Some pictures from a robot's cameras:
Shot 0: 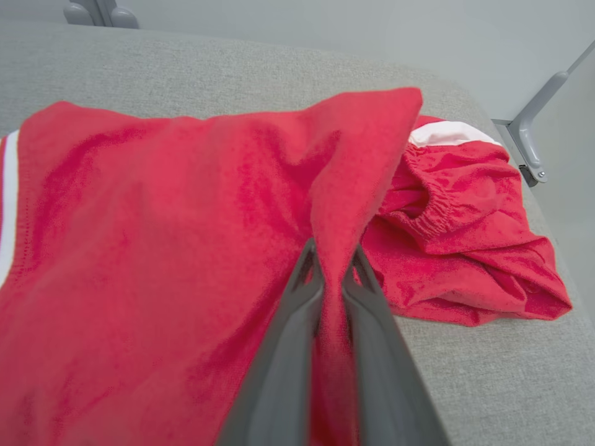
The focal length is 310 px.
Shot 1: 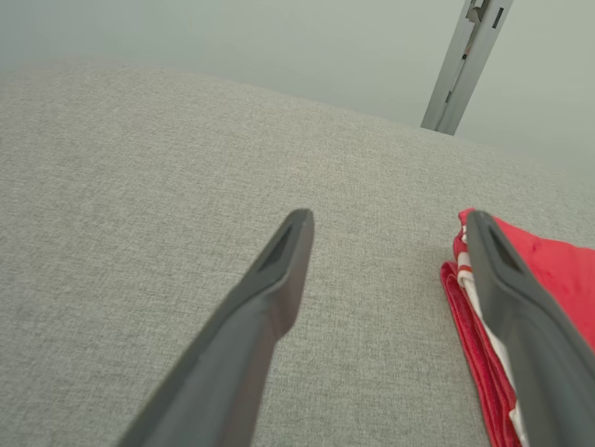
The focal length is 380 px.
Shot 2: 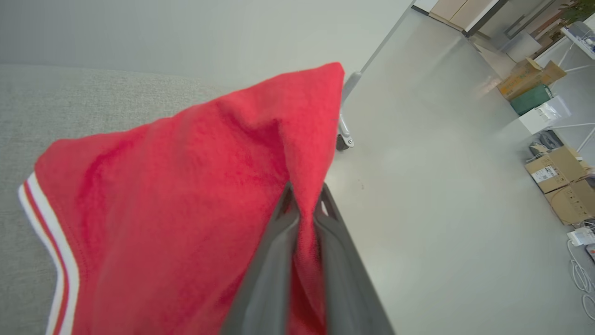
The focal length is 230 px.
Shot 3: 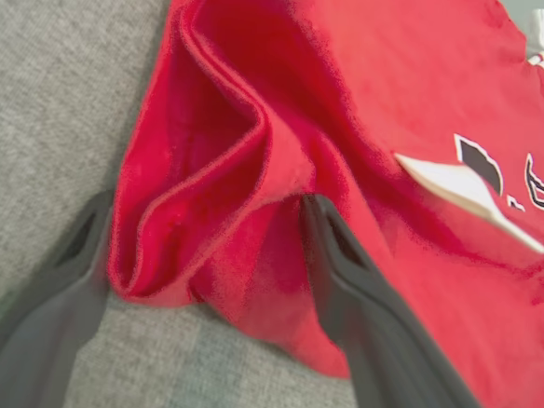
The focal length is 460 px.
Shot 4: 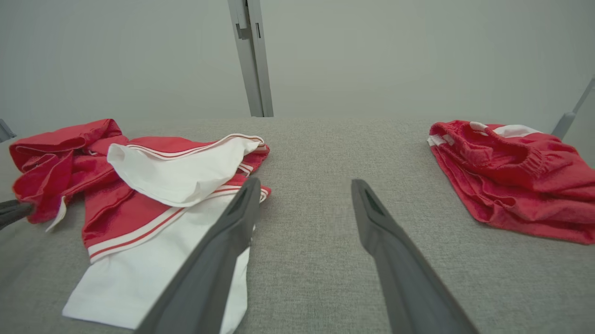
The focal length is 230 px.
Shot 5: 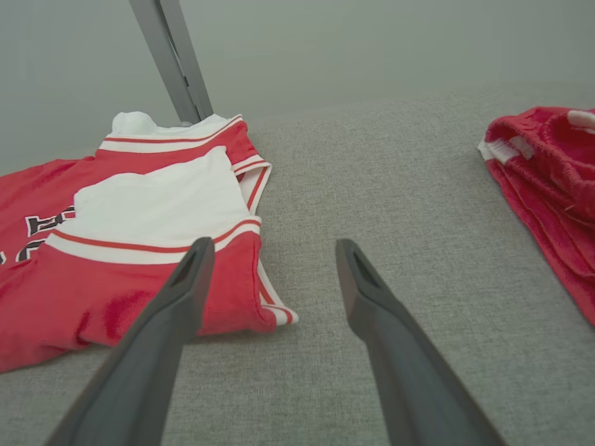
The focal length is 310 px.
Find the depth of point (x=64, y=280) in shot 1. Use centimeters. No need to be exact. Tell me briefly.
Around 22 cm.
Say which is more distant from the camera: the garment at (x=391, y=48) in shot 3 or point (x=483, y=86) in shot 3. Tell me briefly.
Point (x=483, y=86) in shot 3, it's more distant.
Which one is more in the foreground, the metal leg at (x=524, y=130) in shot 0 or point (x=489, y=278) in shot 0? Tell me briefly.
It's point (x=489, y=278) in shot 0.
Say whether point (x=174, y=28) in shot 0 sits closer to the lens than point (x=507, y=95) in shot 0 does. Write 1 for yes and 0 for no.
1
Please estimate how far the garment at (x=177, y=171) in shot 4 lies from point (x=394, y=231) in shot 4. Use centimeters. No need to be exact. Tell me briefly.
Roughly 23 cm.
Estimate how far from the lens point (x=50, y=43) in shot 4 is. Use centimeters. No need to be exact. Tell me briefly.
It's roughly 64 cm from the lens.
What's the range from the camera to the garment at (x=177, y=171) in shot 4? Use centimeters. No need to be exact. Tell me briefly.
It's 24 cm away.
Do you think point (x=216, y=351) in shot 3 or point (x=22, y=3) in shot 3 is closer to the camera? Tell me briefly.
Pretty sure it's point (x=22, y=3) in shot 3.
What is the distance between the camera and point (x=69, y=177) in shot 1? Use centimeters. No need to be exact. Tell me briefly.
I'd estimate 27 cm.
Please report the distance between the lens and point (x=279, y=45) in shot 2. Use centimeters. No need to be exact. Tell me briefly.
62 cm, roughly.
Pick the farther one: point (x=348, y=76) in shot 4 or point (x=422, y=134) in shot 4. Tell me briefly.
Point (x=348, y=76) in shot 4, by depth.
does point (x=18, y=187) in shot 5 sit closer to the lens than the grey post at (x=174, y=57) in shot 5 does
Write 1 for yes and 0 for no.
1
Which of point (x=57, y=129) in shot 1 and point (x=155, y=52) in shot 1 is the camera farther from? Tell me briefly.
Looks like point (x=155, y=52) in shot 1.
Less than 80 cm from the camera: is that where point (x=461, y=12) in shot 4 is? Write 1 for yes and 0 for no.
1
